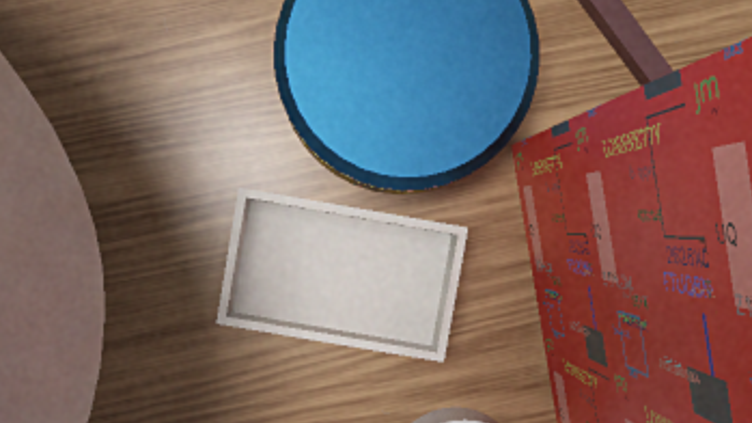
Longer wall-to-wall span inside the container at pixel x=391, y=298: 73 millimetres
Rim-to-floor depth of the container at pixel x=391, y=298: 15 millimetres
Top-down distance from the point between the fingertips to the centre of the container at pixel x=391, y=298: 34 millimetres
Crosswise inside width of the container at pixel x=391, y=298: 41 millimetres
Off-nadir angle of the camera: 3 deg
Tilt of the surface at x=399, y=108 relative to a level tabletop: 0 deg
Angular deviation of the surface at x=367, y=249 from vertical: 90 deg
